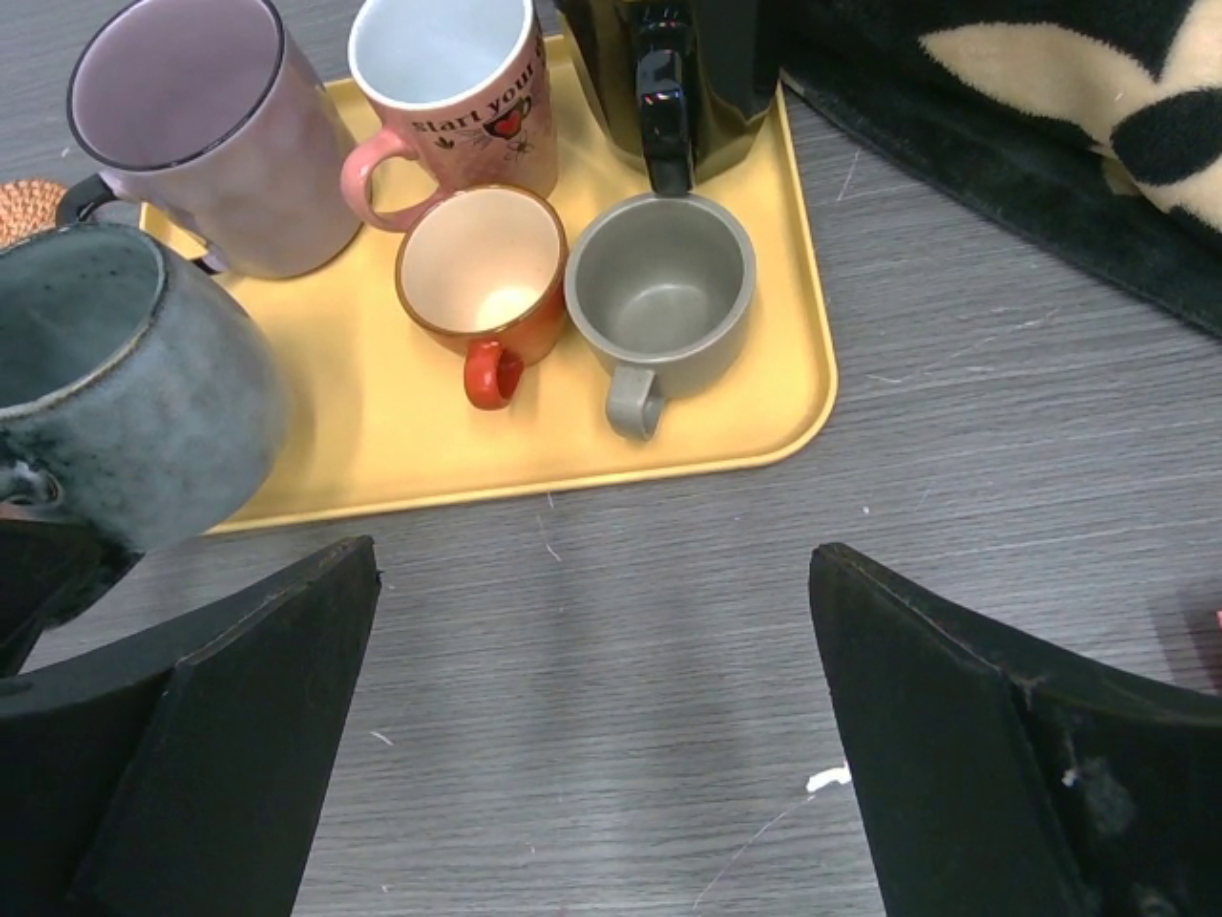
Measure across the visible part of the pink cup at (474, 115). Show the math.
Actual size ≈ 6.5 cm
Edges: (379, 115), (550, 115)
Apparent size = 550 - 379 = 171 px
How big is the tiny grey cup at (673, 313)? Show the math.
Actual size ≈ 7.4 cm
Edges: (631, 198), (701, 390)
Apparent size = sqrt((701 - 631)^2 + (390 - 198)^2) = 204 px
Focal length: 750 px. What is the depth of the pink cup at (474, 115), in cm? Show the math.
Depth = focal length * actual size / apparent size = 750 * 6.5 / 171 = 28.5 cm
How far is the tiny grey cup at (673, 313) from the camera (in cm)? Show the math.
Depth = focal length * actual size / apparent size = 750 * 7.4 / 204 = 27.2 cm
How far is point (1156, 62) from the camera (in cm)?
21.6
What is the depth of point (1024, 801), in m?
0.074
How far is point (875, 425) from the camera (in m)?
0.287
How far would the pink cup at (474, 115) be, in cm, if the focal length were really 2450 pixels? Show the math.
Depth = focal length * actual size / apparent size = 2450 * 6.5 / 171 = 93.1 cm
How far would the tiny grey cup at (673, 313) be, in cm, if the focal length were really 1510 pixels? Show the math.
Depth = focal length * actual size / apparent size = 1510 * 7.4 / 204 = 54.8 cm
